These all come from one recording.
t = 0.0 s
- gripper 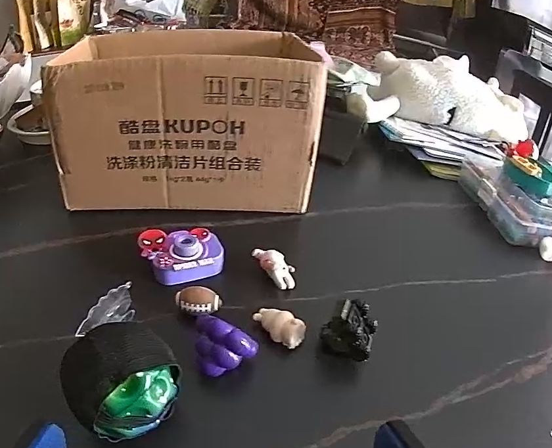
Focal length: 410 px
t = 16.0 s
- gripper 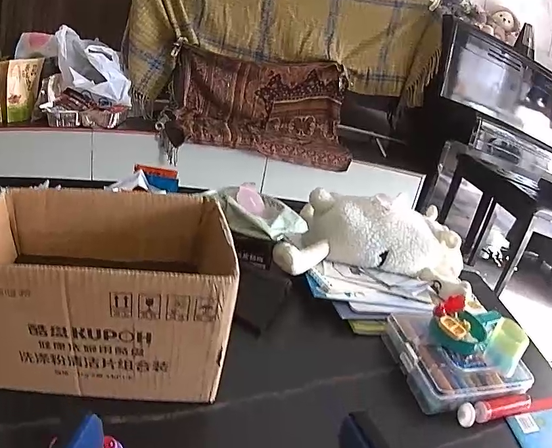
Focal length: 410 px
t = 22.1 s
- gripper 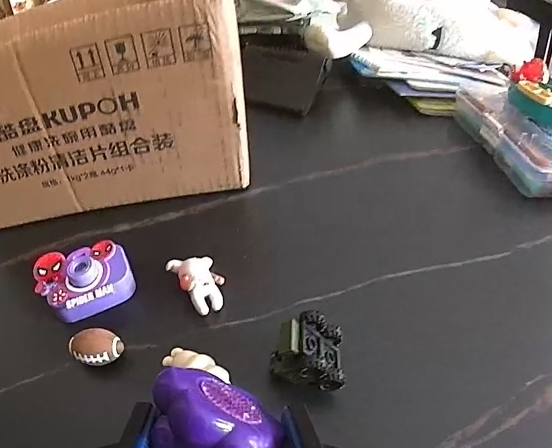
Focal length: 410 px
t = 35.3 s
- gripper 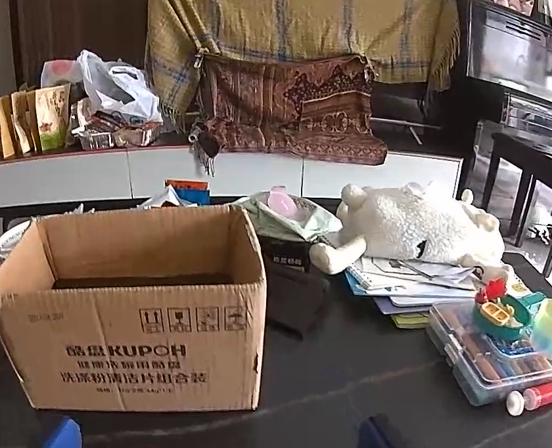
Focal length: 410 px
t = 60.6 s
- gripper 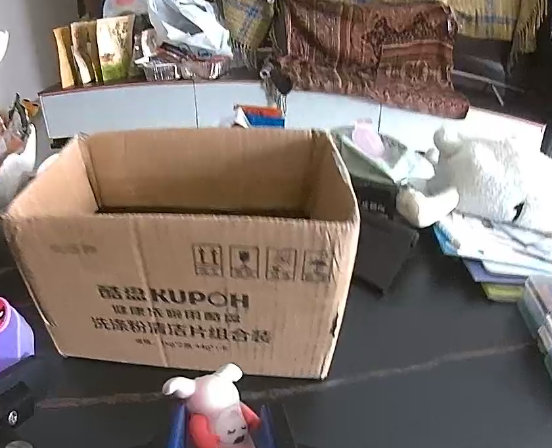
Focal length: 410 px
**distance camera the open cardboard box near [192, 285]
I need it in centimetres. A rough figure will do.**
25

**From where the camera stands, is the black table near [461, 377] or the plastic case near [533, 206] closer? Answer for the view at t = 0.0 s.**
black table

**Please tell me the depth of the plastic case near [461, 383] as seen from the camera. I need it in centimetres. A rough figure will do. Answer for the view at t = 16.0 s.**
41

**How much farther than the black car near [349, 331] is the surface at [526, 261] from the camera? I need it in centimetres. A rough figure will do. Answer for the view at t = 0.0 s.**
15

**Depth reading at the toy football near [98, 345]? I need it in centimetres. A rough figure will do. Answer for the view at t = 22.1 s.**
19

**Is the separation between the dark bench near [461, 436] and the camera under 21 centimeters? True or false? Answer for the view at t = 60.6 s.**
false

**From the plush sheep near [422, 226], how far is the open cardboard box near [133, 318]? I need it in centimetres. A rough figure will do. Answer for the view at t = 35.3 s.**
42

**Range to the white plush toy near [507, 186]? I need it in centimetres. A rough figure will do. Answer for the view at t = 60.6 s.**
44

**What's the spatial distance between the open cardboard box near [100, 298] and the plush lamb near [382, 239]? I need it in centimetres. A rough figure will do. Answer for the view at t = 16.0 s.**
42

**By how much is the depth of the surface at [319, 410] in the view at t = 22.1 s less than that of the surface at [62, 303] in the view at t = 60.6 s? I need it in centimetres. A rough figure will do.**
9

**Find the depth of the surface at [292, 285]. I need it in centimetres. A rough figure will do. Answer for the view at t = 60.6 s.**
25

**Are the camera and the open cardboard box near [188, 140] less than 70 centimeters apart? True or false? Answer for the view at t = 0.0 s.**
true

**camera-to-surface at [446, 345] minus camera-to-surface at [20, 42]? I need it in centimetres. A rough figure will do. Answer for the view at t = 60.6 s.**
-215

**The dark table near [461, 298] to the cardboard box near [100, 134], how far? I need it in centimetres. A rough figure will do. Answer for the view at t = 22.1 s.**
25

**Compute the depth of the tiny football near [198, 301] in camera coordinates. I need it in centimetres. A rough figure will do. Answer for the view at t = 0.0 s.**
26

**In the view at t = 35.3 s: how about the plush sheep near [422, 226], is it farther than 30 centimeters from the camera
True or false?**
true

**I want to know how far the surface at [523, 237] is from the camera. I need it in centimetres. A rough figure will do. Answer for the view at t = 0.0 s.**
40

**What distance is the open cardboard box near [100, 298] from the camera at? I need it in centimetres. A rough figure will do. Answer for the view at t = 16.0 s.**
27

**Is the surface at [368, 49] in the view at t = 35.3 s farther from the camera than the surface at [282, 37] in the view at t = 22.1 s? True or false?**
true

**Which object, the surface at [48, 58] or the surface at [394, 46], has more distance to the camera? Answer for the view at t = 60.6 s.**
surface at [48, 58]

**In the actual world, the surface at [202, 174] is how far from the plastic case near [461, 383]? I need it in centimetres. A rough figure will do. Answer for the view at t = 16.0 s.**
124

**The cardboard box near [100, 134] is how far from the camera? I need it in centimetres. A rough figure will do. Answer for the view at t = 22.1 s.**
25

